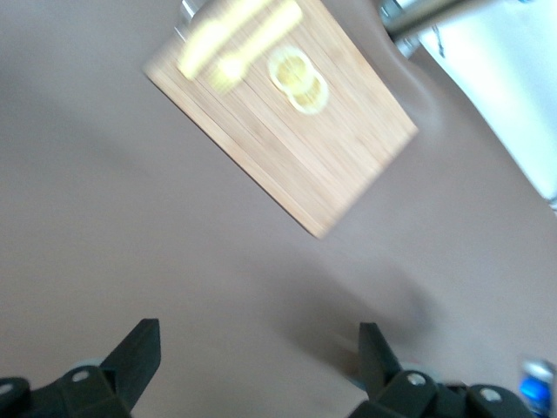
[request] For the log: distance between the board near [287, 131] and pixel [171, 152]? Tell me briefly.
[reply] Measured in 3D, the distance from the board near [287, 131] to pixel [171, 152] is 163mm.
[request] How much more remote from the camera is pixel [281, 376] than the board near [287, 131]? Tell me briefly.
[reply] The range offset of pixel [281, 376] beyond the board near [287, 131] is 89mm.
[request] Compute the depth of pixel [522, 230] in camera coordinates. Tell me briefly.
[reply] Seen from the camera, pixel [522, 230] lies at a depth of 658mm.
[request] camera to pixel [181, 146] distance pls
Tell me briefly.
[reply] The distance between the lens and pixel [181, 146] is 459mm.
[request] What is the true 3D distance from pixel [265, 18] to pixel [281, 376]? Tell me briefly.
[reply] Pixel [281, 376] lies at a distance from pixel [265, 18] of about 549mm.
[request] How far away from the viewer does pixel [104, 354] sit? Tell me briefly.
[reply] The depth of pixel [104, 354] is 482mm.
[request] Work out which of pixel [171, 152] and pixel [459, 320] is closer to the camera. Tell me briefly.
[reply] Looking at pixel [171, 152] and pixel [459, 320], what sits nearer the lens is pixel [171, 152].
